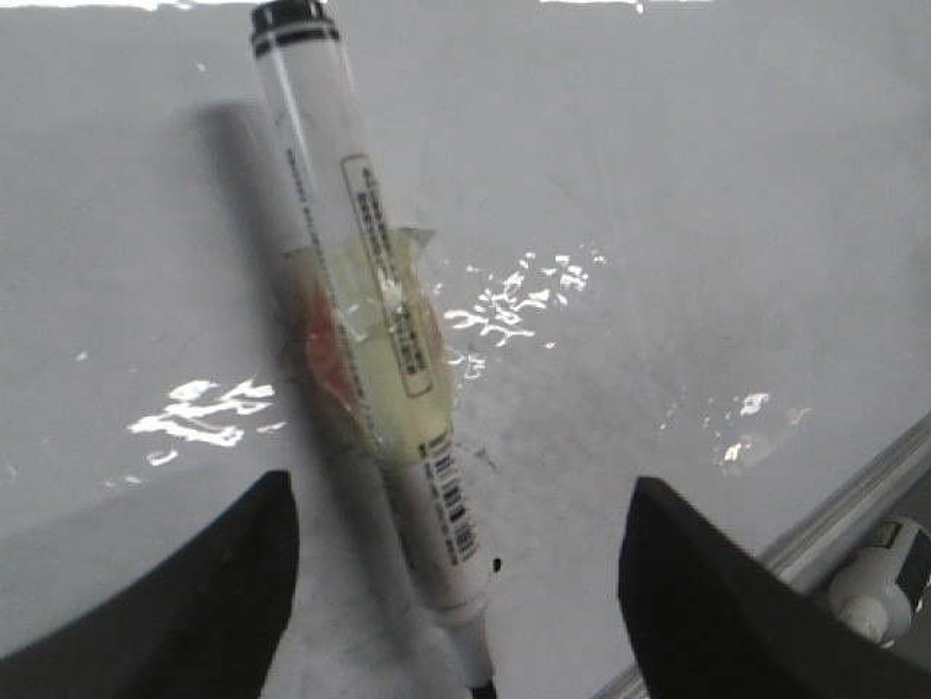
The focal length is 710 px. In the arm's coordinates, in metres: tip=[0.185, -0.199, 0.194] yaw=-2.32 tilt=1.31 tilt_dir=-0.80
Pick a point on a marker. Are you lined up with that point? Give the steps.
Marker: at (376, 357)
Where the gripper would land if lowered vertically: (407, 690)
Gap right in the picture ≈ -0.018 m
Gap up in the picture ≈ 0.025 m
Picture right, in the arm's axes = (cos(yaw), sin(yaw)) = (cos(-2.32), sin(-2.32)) = (-0.681, -0.732)
Picture up, in the arm's axes = (-sin(yaw), cos(yaw)) = (0.732, -0.681)
Move = gap right · picture right + gap up · picture up = -0.018 · (-0.681, -0.732) + 0.025 · (0.732, -0.681) = (0.031, -0.004) m
New position = tip + move = (0.185, -0.199) + (0.031, -0.004) = (0.216, -0.203) m
Distance to move = √(0.031² + (-0.004)²) = 0.031 m
Lined up (within 0.02 m)? 0.031 ≥ 0.02, so no
